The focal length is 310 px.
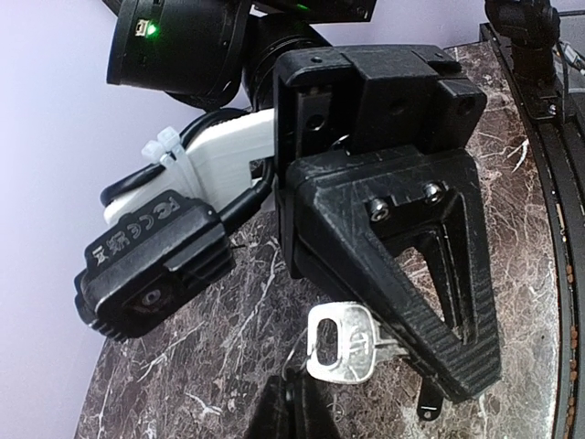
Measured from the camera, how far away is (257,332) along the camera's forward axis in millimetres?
361

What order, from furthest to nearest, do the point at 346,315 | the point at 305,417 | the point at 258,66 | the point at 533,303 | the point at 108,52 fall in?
the point at 108,52, the point at 533,303, the point at 258,66, the point at 346,315, the point at 305,417

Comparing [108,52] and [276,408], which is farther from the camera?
[108,52]

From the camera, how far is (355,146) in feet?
0.31

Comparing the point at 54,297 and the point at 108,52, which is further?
the point at 108,52

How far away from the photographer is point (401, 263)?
31.1 cm

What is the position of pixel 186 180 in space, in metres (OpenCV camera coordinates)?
(-0.033, -0.013, 0.101)

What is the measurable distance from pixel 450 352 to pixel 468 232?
3.7cm

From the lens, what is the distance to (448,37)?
487 millimetres

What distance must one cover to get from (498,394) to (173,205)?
27.6 cm

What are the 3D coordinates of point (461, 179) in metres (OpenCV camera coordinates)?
(0.058, -0.014, 0.093)

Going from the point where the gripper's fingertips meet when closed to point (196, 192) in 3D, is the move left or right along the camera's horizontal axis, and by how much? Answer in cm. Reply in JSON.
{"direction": "left", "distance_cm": 3.4}

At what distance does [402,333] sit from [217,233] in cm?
6.1

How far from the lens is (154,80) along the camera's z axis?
12.7 centimetres

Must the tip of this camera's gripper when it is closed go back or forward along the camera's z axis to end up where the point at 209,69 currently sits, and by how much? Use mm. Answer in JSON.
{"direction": "forward", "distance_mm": 38}

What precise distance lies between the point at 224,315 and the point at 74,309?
36.8cm

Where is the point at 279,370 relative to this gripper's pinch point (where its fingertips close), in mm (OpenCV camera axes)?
(-9, 110, 224)

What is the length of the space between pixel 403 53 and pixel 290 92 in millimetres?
37

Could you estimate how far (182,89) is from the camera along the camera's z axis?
0.449 ft

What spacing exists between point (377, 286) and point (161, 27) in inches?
5.06

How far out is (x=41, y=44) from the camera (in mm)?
462

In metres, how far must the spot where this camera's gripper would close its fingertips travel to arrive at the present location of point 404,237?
0.07

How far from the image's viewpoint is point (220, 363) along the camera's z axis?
362 mm

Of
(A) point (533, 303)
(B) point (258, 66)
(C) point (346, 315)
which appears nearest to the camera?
(C) point (346, 315)

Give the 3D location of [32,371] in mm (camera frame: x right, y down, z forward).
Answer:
(-490, 292, 420)

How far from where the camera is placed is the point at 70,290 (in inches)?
20.48
